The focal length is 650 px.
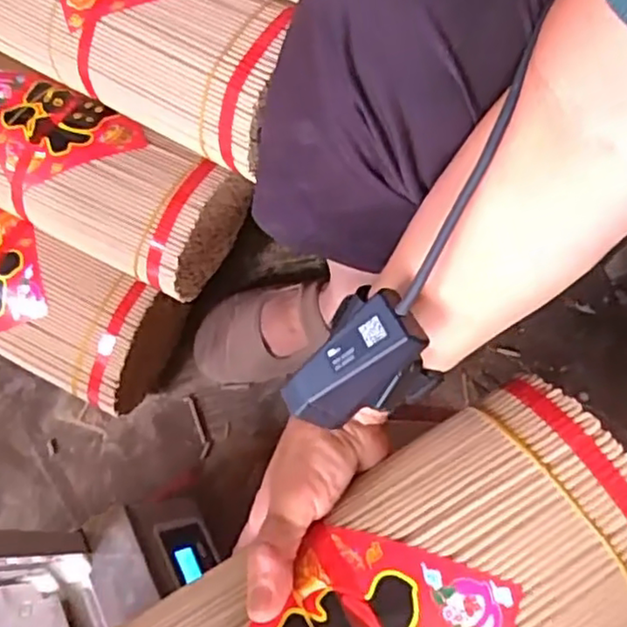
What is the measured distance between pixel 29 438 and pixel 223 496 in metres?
0.20

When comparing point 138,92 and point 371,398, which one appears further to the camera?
point 138,92

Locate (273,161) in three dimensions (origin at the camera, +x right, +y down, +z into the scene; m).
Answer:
(-0.024, -0.092, 0.385)

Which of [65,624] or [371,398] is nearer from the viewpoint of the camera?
[371,398]

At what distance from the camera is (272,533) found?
33.6 centimetres

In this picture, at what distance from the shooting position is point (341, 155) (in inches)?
12.33

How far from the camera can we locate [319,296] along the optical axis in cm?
61.5

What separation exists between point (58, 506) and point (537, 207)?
520mm

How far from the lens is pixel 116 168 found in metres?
0.49

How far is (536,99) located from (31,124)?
40.3 centimetres

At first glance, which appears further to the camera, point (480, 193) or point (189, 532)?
point (189, 532)

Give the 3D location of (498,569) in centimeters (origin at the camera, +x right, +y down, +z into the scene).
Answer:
(8.6, 11.7, 31.8)

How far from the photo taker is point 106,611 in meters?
0.44

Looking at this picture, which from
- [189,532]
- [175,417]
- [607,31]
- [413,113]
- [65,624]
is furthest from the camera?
[175,417]

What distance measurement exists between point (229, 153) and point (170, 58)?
77 millimetres

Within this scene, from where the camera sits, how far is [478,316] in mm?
314

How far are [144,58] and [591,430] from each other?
36.8 centimetres

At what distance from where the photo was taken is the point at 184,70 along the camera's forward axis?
0.43 m

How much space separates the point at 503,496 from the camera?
1.088 ft

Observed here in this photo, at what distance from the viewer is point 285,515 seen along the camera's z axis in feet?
1.13

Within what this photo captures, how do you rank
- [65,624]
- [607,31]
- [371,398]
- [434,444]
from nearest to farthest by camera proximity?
[607,31]
[371,398]
[434,444]
[65,624]

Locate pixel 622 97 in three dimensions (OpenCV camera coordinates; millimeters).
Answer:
(113, -79, 231)

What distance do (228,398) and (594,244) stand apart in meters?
0.43
